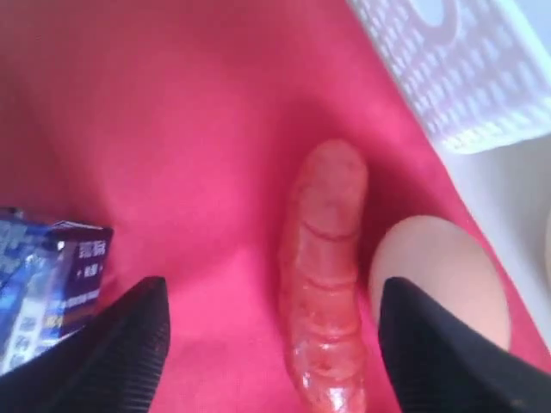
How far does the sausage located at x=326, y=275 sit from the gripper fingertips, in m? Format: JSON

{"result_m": 0.027}

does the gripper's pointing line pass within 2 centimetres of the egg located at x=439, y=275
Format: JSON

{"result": false}

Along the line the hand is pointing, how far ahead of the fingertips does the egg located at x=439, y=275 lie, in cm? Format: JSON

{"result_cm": 0.9}

